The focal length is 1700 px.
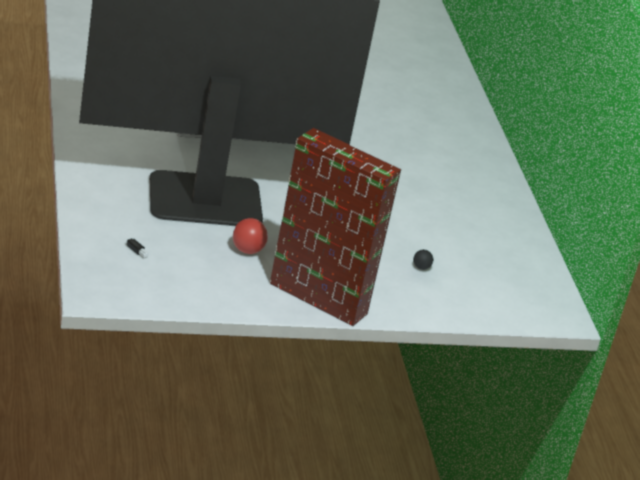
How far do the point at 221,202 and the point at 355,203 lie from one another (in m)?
0.448

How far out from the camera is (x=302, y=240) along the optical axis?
305.8 cm

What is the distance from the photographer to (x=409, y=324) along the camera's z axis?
3.113 m

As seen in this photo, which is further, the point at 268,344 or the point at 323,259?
the point at 268,344

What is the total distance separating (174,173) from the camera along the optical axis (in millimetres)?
3387

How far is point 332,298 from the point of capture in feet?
10.087

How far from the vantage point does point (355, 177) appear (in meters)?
2.937

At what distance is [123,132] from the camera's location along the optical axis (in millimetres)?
3505

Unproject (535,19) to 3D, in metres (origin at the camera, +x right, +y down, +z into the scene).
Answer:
(0.459, -0.470, 3.623)

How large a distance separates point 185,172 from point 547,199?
0.744m

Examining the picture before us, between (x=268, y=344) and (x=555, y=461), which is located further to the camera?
(x=268, y=344)

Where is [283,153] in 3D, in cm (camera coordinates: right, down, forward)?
(-7.6, -18.0, 354.5)

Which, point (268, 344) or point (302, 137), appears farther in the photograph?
point (268, 344)

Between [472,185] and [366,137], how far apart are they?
26.1 centimetres

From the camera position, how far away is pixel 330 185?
9.756 feet

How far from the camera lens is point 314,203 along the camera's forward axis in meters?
3.009

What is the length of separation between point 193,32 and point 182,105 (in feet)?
0.509
